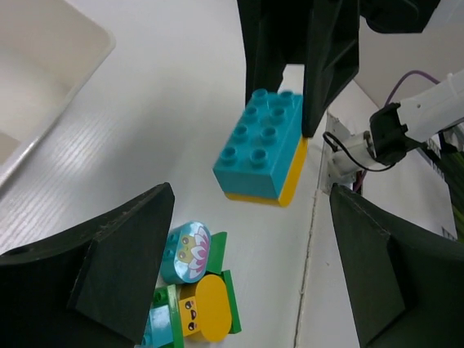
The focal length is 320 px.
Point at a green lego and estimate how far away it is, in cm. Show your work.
Pixel: (215, 261)
Endpoints: (213, 272), (219, 233)
Apparent size = √((219 - 213)² + (272 - 233)²) = 39 px
Physical size ≈ 4.3 cm
Depth = focal length × physical size / apparent size = 320 × 4.3 / 39 = 35.3 cm
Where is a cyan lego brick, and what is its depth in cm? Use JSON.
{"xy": [255, 160], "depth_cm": 15.0}
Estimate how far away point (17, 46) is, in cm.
31.1
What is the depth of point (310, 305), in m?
0.450
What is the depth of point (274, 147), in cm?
15.9
